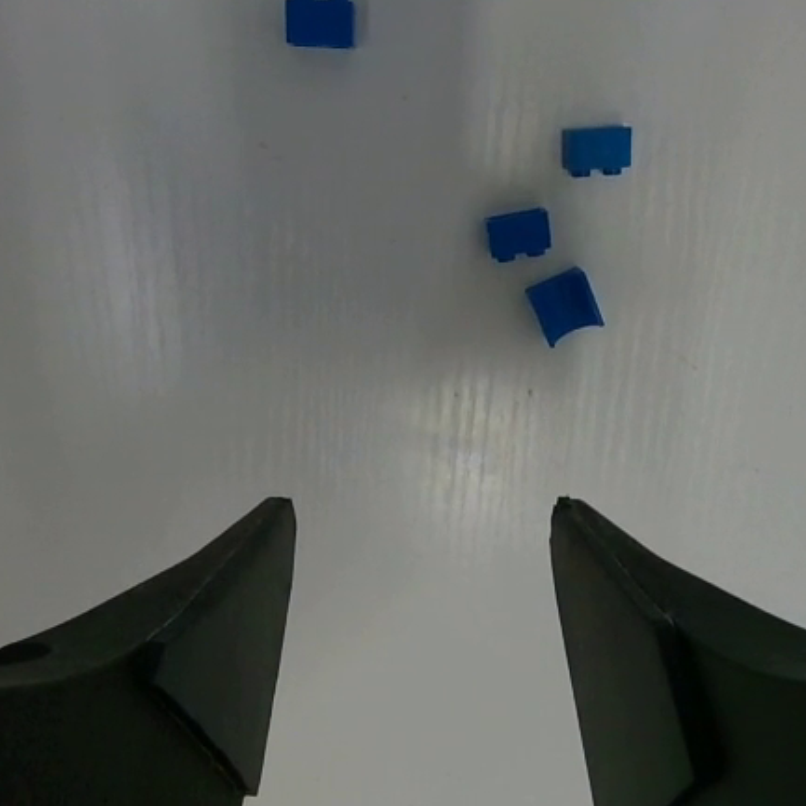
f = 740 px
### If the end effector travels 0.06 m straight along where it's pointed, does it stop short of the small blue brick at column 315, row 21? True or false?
True

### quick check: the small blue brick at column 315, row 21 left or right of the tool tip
Left

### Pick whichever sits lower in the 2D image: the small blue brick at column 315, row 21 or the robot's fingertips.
The robot's fingertips

